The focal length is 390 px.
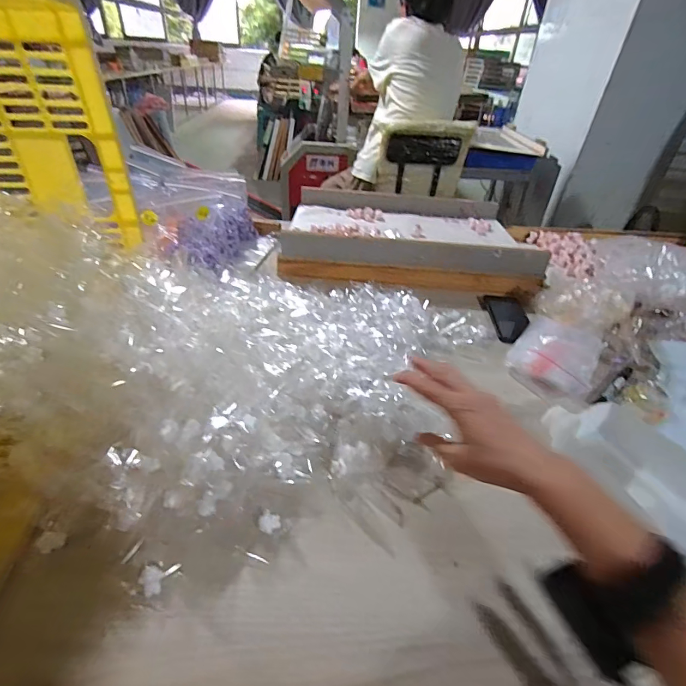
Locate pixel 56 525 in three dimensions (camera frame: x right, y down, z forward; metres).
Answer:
(-0.279, 0.179, 0.382)

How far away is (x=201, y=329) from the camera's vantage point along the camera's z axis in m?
0.50

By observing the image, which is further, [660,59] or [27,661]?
[660,59]

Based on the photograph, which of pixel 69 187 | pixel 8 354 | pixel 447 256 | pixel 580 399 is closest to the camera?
pixel 8 354

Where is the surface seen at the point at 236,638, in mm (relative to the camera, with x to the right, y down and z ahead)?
(-92, 254, 337)

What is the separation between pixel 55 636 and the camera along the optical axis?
0.33m

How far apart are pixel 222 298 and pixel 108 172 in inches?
11.24

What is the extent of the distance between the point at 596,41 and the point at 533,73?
15.29 inches

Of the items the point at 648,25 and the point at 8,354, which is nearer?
the point at 8,354

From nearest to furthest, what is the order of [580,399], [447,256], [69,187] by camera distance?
[580,399] < [69,187] < [447,256]

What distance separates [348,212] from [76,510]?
0.90 meters

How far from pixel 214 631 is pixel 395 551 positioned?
0.18m

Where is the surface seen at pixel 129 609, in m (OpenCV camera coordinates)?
(-0.188, 0.235, 0.345)

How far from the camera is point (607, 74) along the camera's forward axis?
1.43 meters

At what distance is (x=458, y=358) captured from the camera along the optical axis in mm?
673

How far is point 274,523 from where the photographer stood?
1.348ft

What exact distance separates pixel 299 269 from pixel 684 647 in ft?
2.42

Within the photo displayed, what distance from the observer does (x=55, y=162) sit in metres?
0.61

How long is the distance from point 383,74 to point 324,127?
548 millimetres

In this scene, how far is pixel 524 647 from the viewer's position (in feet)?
1.10

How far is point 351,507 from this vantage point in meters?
0.43

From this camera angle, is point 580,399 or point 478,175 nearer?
point 580,399

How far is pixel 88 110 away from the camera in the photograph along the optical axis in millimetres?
576
